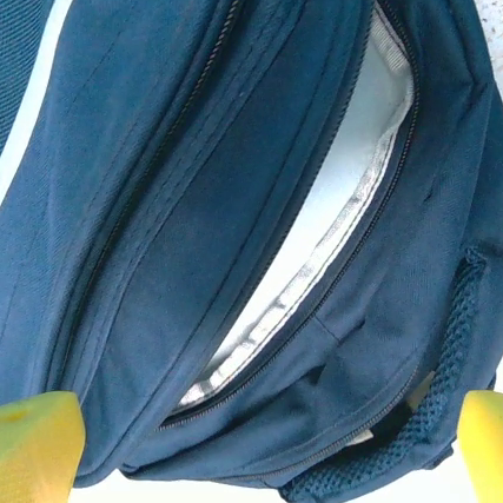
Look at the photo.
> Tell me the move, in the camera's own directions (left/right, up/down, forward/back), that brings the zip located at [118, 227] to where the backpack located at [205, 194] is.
Right by 2.4cm, then up by 0.8cm, then back by 0.5cm
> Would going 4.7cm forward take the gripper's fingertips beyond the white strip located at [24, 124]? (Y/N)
N
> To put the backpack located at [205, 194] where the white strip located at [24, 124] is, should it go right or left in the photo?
Left
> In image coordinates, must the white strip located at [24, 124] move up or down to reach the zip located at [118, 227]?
Down
